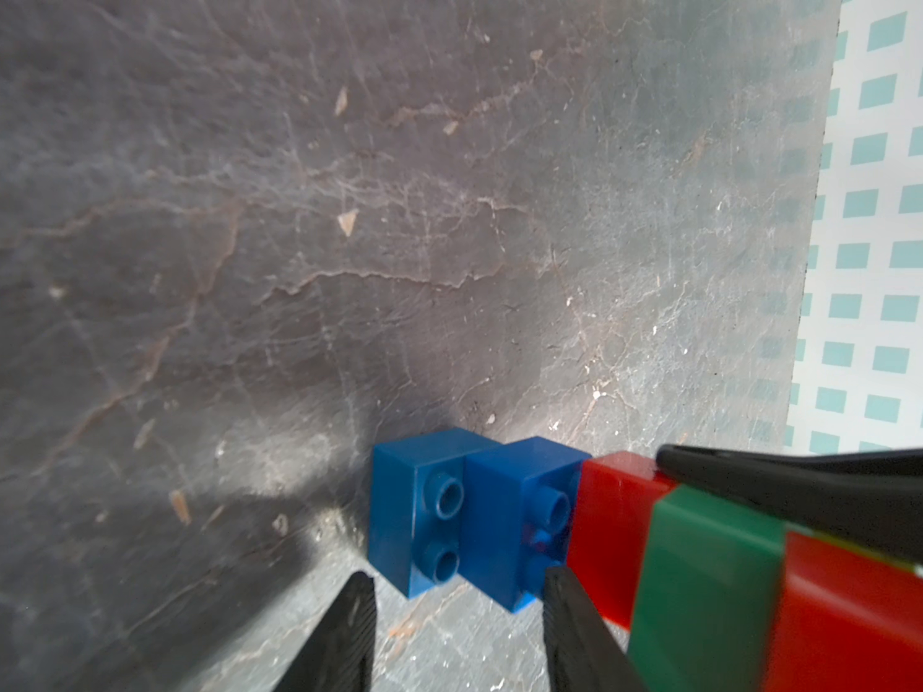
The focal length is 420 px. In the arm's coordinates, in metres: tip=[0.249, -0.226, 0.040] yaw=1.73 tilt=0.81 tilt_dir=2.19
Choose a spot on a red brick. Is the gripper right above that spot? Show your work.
Red brick: at (613, 533)
Going straight down, the gripper lands at: (424, 573)
Offset right in the image ≈ 0.027 m
Offset up in the image ≈ 0.013 m
Image right, in the arm's axes = (cos(yaw), sin(yaw)) = (cos(1.73), sin(1.73)) = (-0.159, 0.987)
Image up, in the arm's axes = (-sin(yaw), cos(yaw)) = (-0.987, -0.159)
Move = offset right * image right + offset up * image up = 0.027 * (-0.159, 0.987) + 0.013 * (-0.987, -0.159) = (-0.017, 0.025) m
New position = tip + move = (0.249, -0.226) + (-0.017, 0.025) = (0.232, -0.201) m
Distance to move = sqrt((-0.017)^2 + 0.025^2) = 0.030 m
Lined up (within 0.02 m)? 0.030 >= 0.02, so no
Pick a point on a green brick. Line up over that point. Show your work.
Green brick: at (704, 578)
Going straight down, the gripper lands at: (424, 573)
Offset right in the image ≈ 0.020 m
Offset up in the image ≈ 0.016 m
Image right, in the arm's axes = (cos(yaw), sin(yaw)) = (cos(1.73), sin(1.73)) = (-0.159, 0.987)
Image up, in the arm's axes = (-sin(yaw), cos(yaw)) = (-0.987, -0.159)
Move = offset right * image right + offset up * image up = 0.020 * (-0.159, 0.987) + 0.016 * (-0.987, -0.159) = (-0.019, 0.017) m
New position = tip + move = (0.249, -0.226) + (-0.019, 0.017) = (0.230, -0.209) m
Distance to move = sqrt((-0.019)^2 + 0.017^2) = 0.025 m
Lined up before the move (within 0.02 m)? 0.025 >= 0.02, so no
